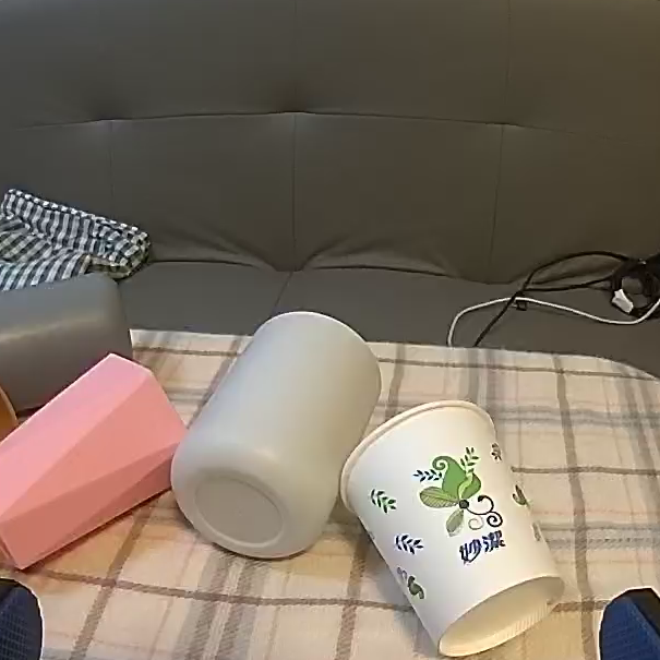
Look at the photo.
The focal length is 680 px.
Input: What's the minimum gripper opening that fits around the white printed cup at pixel 430,486? No need to be exact.
Output: Best guess: 57mm.
Input: If I'm looking through this camera, how far away is the white printed cup at pixel 430,486? No need to be exact.
Output: I'd estimate 242mm.
Input: How far apart are the white printed cup at pixel 430,486 and the pink cup at pixel 96,451 in real space, point to point? No need to be exact.
Output: Straight line: 139mm.
